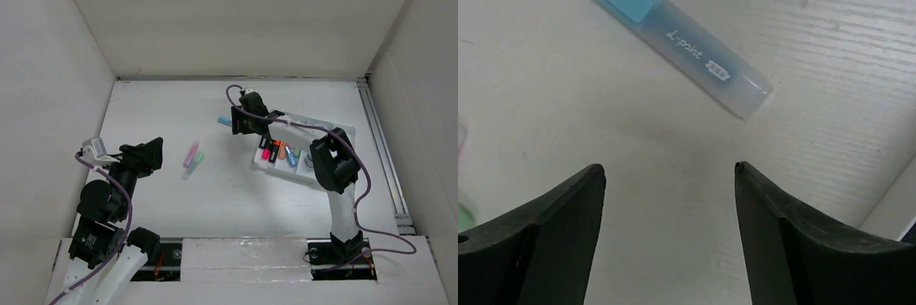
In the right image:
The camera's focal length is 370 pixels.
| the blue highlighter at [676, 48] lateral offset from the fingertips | right by 0.1 inches |
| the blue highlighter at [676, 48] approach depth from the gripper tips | 2.8 inches |
